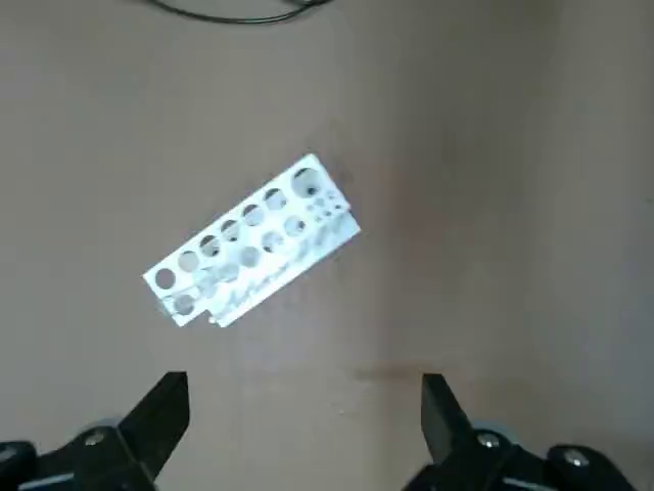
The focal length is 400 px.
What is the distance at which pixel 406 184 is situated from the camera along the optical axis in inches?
19.61

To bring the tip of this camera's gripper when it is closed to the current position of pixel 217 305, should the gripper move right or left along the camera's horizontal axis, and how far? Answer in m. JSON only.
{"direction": "left", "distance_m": 0.134}

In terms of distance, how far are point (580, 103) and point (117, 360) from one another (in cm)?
67.9

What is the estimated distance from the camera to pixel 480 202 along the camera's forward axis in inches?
19.61

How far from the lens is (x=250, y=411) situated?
526 millimetres

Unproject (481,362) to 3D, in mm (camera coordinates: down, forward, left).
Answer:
(145, 515, -200)

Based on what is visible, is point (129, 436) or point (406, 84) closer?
point (129, 436)

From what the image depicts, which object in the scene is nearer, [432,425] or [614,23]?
[432,425]

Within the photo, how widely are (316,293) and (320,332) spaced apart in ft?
0.173

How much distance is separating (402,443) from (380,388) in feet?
0.269

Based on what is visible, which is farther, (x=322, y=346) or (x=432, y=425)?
(x=322, y=346)

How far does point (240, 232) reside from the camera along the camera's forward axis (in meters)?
0.412

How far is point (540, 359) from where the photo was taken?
514 mm

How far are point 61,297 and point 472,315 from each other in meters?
0.538

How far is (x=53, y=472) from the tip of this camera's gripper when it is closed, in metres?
0.085

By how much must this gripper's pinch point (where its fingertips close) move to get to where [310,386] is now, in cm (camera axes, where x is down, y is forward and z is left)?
(12.7, 36.6, 1.6)

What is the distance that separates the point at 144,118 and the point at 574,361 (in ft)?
2.086

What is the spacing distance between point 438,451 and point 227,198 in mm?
438

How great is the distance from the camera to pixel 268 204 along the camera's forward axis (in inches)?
16.34

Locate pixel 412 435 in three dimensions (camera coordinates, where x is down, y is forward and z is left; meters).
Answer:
(0.245, 0.525, -0.111)

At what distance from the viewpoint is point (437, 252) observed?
19.86 inches

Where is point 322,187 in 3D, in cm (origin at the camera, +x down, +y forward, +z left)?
(-6.5, 40.7, 0.6)

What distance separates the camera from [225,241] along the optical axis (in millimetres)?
412

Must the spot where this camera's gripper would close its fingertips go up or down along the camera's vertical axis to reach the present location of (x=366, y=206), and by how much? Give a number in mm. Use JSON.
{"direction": "up", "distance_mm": 107}

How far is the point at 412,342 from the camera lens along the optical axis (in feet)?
1.688
